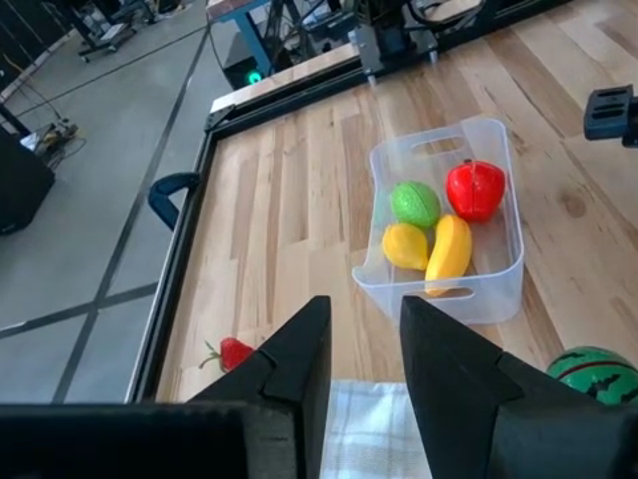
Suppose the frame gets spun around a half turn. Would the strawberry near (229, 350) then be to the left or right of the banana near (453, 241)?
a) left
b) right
b)
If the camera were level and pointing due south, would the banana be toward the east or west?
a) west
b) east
a)
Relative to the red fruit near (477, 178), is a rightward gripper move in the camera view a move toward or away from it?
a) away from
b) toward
b)
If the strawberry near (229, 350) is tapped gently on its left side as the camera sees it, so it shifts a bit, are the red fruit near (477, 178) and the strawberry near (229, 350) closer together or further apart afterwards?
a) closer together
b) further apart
a)
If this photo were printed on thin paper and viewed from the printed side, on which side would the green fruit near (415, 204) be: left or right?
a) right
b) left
a)
